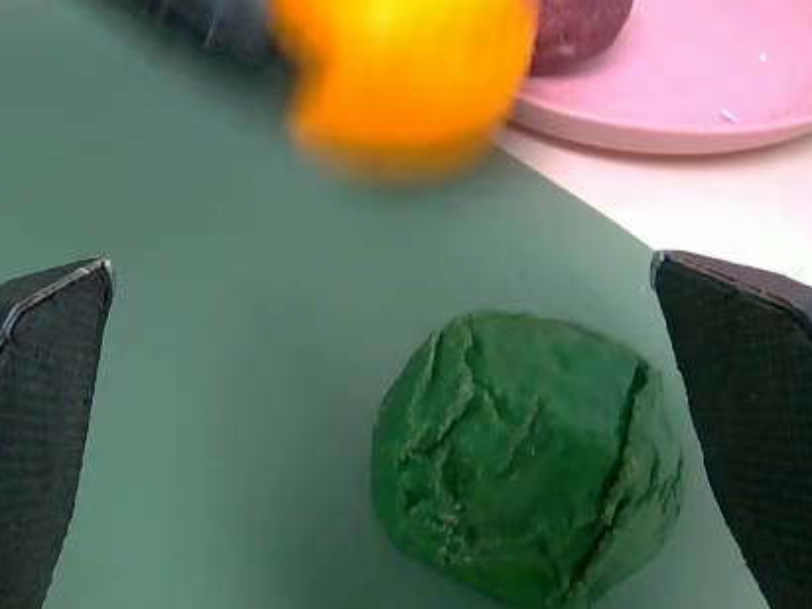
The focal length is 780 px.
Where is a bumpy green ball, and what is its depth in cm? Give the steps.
Location: (529, 462)
Opposite edges: (473, 588), (587, 328)
Span in pixels = √((587 − 473)² + (588 − 328)²) = 284 px
True span ≈ 5.6 cm
Depth = focal length × true span ÷ span in pixels = 780 × 5.6 ÷ 284 = 15.4 cm
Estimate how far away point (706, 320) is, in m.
0.089
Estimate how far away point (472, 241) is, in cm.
22.1
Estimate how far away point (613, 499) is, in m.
0.140
